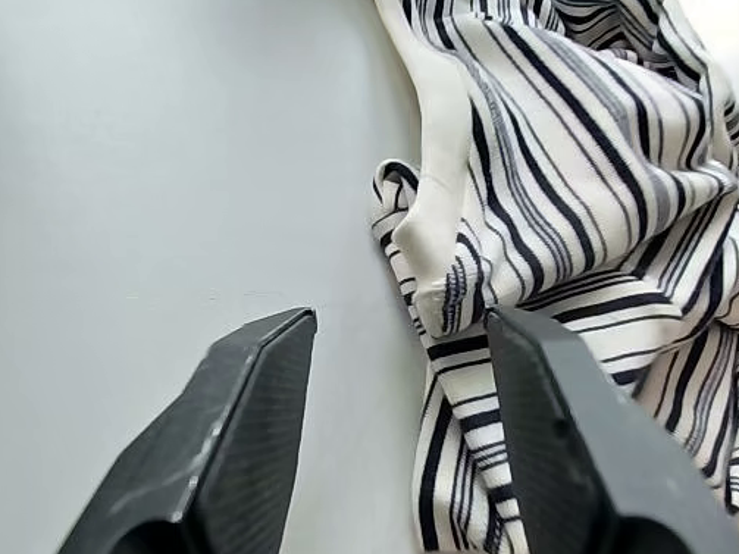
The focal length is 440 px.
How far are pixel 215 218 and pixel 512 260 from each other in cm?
9.0

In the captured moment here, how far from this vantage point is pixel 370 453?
0.400 feet

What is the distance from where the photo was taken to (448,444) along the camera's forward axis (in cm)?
12.5

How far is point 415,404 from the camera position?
13.1 centimetres

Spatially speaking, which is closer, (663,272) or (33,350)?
(33,350)

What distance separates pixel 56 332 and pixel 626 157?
0.17 metres

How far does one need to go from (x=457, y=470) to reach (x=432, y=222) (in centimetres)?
7.4

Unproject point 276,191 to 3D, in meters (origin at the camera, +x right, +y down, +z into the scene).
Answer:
(-0.030, -0.028, 0.148)

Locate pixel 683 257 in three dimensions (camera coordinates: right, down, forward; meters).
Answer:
(0.111, -0.007, 0.149)

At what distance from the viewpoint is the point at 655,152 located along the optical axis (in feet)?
0.50

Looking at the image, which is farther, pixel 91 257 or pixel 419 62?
pixel 419 62

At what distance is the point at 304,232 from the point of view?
0.14m

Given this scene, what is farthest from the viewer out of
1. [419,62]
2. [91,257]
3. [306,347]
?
[419,62]

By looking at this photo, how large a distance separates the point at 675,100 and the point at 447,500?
0.16 metres

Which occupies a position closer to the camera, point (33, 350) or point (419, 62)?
point (33, 350)

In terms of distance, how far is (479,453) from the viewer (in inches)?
4.79

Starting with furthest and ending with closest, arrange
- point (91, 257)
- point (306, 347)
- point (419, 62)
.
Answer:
point (419, 62)
point (91, 257)
point (306, 347)

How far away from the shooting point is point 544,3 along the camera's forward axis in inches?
8.69

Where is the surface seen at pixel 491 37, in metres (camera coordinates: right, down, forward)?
(0.050, -0.098, 0.182)

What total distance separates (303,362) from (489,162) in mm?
100

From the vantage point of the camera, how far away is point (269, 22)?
7.02 inches

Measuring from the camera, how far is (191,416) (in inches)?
2.47

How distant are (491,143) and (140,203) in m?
0.11
